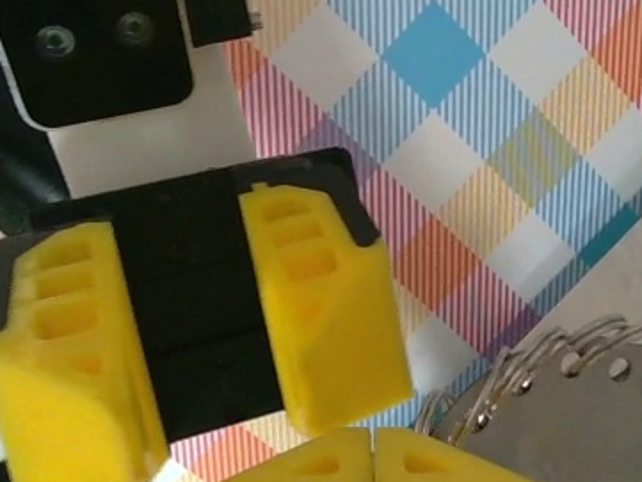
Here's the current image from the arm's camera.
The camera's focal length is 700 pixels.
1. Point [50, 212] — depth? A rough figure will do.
18 centimeters
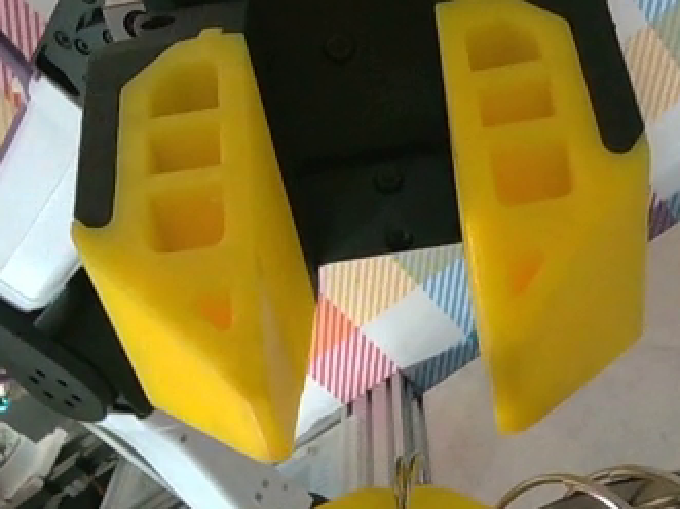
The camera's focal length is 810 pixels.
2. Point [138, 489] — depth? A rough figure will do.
122 centimeters
